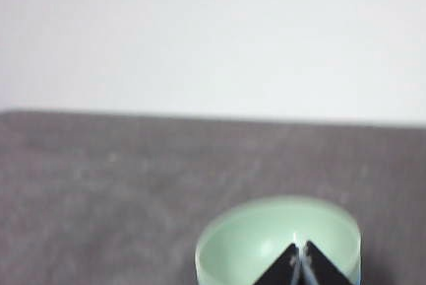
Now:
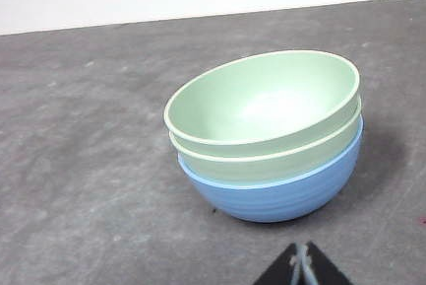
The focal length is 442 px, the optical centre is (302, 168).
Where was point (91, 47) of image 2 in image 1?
[115, 138]
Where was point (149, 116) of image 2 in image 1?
[166, 223]
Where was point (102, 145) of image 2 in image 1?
[123, 249]
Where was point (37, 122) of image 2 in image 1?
[63, 215]
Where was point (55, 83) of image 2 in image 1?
[80, 173]
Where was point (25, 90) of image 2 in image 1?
[51, 177]
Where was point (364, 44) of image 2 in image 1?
[363, 171]
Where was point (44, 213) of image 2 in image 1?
out of view
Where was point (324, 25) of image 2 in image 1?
[328, 143]
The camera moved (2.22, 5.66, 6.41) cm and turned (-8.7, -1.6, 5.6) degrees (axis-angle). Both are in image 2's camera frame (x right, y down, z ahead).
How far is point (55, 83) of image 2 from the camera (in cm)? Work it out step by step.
In image 1: (80, 173)
Lens distortion: small
Corrected for the turn = (80, 173) rotated by (8.7, 1.6, -5.6) degrees = (92, 127)
Parallax in y = 127 − 83 = 44 px
Pixels from centre = 127 − 168 = -41 px
Depth = (focal length × move down − pixels from centre × move ahead) ÷ parallax = (442 × 5.66 − (-41) × 6.41) ÷ 44 = (2501.72 − (-262.81)) ÷ 44 = 2764.53 ÷ 44 = 62.8 cm
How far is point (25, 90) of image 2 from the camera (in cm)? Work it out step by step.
In image 1: (51, 177)
Lens distortion: small
Corrected for the turn = (51, 177) rotated by (8.7, 1.6, -5.6) degrees = (65, 134)
Parallax in y = 134 − 90 = 44 px
Pixels from centre = 134 − 168 = -34 px
Depth = (focal length × move down − pixels from centre × move ahead) ÷ parallax = (442 × 5.66 − (-34) × 6.41) ÷ 44 = (2501.72 − (-217.94)) ÷ 44 = 2719.66 ÷ 44 = 61.8 cm
